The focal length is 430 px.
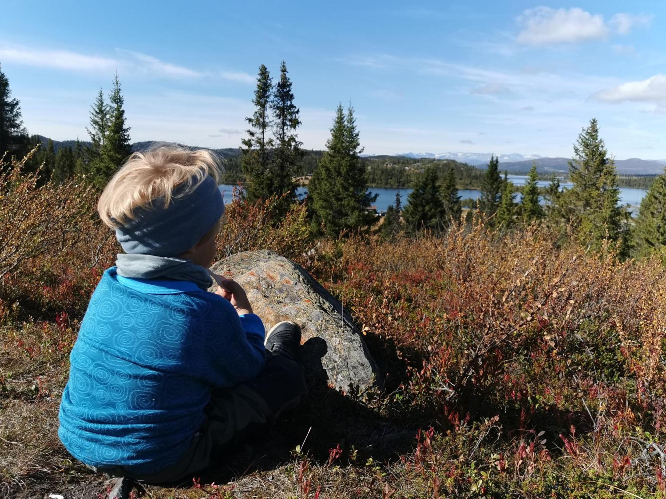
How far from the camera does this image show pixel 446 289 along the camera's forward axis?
6.07m

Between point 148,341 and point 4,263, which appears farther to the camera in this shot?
point 4,263

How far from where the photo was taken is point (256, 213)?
7.28 meters

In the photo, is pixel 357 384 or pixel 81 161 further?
pixel 81 161

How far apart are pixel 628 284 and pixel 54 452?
5830mm

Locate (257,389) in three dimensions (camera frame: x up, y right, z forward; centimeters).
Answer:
(-71, -38, 217)

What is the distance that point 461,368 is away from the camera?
3.19 m

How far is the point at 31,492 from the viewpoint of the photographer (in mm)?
1989

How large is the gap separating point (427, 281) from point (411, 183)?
4154 cm

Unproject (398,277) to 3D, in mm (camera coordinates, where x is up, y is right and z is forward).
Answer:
(-445, 1046, 6797)

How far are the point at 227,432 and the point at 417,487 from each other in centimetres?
100

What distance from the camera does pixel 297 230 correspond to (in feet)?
26.2

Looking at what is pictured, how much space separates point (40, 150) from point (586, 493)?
60538 mm

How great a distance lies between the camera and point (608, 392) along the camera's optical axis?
320 centimetres

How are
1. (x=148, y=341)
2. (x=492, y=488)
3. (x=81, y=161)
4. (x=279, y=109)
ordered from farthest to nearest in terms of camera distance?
1. (x=81, y=161)
2. (x=279, y=109)
3. (x=492, y=488)
4. (x=148, y=341)

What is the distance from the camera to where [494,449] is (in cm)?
259

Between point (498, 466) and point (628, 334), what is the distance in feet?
9.56

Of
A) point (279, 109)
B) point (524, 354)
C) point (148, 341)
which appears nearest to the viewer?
point (148, 341)

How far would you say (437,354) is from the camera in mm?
3541

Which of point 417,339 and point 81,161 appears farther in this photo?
point 81,161

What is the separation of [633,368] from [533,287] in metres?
1.45

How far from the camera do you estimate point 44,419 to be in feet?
8.14

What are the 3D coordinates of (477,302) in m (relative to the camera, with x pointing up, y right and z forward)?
(-0.49, 1.33, 3.92)
